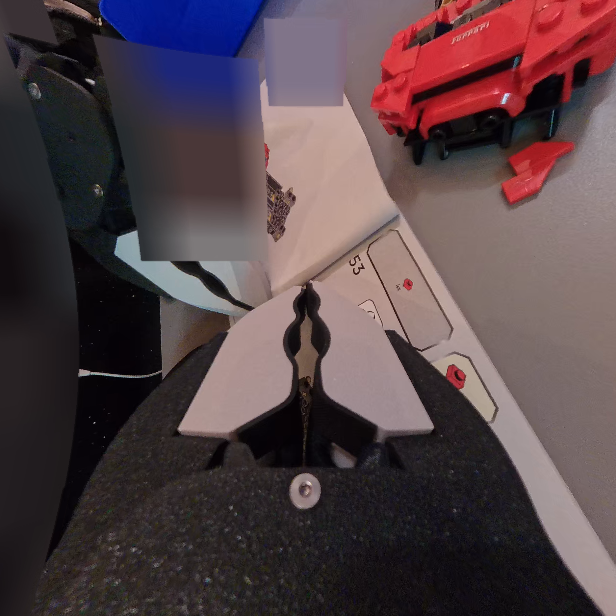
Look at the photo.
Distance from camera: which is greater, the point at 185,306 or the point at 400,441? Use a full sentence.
Looking at the point at 185,306 and the point at 400,441, the one further back is the point at 185,306.
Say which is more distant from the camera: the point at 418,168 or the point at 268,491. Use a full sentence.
Comparing the point at 268,491 and the point at 418,168, the more distant object is the point at 418,168.
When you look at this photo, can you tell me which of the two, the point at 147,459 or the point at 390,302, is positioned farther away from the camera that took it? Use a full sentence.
Of the two, the point at 147,459 and the point at 390,302, the farther is the point at 390,302.
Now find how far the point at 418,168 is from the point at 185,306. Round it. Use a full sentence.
The distance of the point at 185,306 from the point at 418,168 is about 9 inches.
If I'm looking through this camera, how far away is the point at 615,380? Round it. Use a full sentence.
The camera sees the point at 615,380 at a depth of 3 inches.
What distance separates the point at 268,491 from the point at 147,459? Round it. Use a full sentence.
The point at 147,459 lies at a distance from the point at 268,491 of about 1 inch.
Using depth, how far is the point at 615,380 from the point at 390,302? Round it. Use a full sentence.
Measured in 3D, the distance from the point at 615,380 to the point at 390,302 is 3 inches.
